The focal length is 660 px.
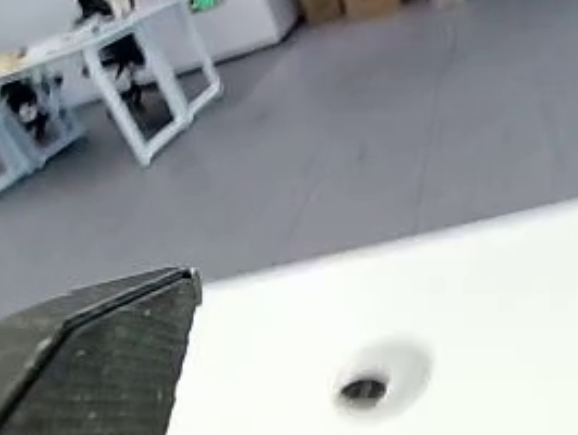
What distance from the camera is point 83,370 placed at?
0.239 ft

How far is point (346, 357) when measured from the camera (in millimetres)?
344

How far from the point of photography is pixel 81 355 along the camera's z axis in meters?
0.072

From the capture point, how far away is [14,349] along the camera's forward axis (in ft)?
0.233

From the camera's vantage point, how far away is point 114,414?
7.8 centimetres

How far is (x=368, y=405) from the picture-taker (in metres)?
0.308
